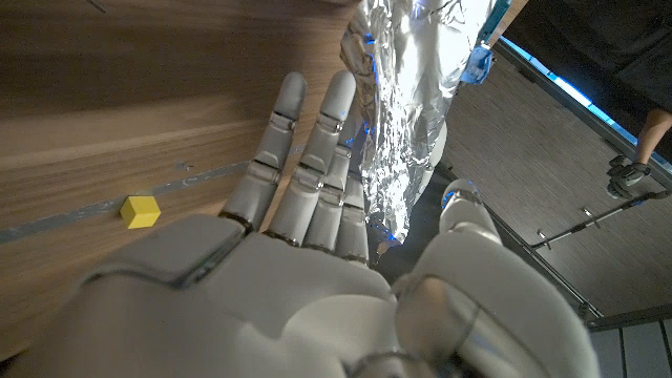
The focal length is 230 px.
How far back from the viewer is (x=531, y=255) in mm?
938

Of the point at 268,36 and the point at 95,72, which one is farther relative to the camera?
the point at 268,36

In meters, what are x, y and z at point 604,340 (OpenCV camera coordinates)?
(1.850, 0.928, 1.634)

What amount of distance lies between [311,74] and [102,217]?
11.65 inches

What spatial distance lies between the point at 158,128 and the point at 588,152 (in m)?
2.236

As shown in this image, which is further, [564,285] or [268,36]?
[564,285]

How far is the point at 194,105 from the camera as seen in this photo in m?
0.242

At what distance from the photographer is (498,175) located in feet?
5.864

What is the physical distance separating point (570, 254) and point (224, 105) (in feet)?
7.429

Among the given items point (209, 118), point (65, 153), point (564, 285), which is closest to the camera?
point (65, 153)

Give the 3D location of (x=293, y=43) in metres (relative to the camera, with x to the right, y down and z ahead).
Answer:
(-0.053, -0.161, 0.264)

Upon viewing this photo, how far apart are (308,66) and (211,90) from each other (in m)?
0.122

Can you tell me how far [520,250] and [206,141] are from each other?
44.67 inches

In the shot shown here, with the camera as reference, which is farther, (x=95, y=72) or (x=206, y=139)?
(x=206, y=139)

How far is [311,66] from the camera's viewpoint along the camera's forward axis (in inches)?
12.05

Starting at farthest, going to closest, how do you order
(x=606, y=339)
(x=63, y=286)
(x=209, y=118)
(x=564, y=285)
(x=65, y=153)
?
(x=606, y=339), (x=564, y=285), (x=63, y=286), (x=209, y=118), (x=65, y=153)

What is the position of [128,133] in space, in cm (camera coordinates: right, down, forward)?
(-20.0, -5.5, 22.0)

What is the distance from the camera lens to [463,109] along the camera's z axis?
1797mm

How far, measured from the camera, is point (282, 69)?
0.920 ft

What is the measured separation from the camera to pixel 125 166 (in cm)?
24.1

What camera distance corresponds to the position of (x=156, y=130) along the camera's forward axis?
0.235 meters

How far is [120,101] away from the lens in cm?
19.7

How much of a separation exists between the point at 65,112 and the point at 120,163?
6.3 centimetres
